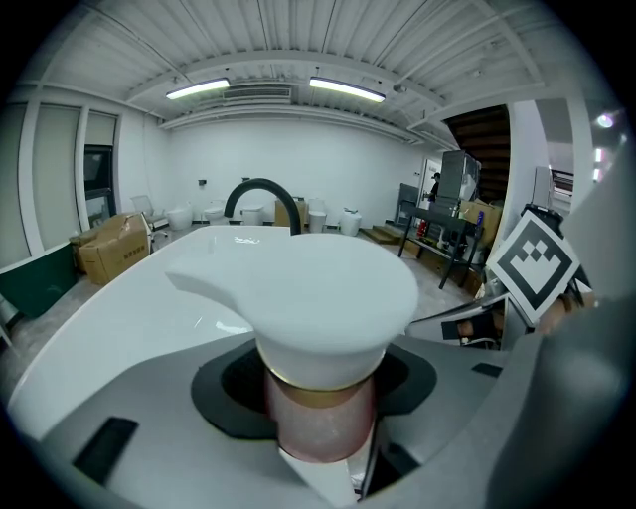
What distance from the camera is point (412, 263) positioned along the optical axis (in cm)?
217.4

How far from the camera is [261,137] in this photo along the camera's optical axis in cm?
274.3

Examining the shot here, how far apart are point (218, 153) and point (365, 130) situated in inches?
138.82

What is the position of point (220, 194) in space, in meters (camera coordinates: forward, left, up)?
(3.106, 2.307, 1.515)

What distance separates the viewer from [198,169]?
277.4 centimetres

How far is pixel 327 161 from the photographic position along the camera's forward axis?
311.0 cm

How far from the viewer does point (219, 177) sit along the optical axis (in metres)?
2.952

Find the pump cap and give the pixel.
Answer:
(298,282)

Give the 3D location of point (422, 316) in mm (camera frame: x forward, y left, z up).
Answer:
(1085, -935, -523)

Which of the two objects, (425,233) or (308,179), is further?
(308,179)

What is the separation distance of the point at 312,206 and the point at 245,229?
250.7 centimetres

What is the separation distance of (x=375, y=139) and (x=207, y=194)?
170.08 inches

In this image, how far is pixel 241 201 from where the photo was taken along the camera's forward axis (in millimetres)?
3255

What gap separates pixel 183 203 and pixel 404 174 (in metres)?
5.851

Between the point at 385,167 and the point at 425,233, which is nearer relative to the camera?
the point at 425,233

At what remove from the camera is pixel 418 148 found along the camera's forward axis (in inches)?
120.12

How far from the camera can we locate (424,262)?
2266 millimetres
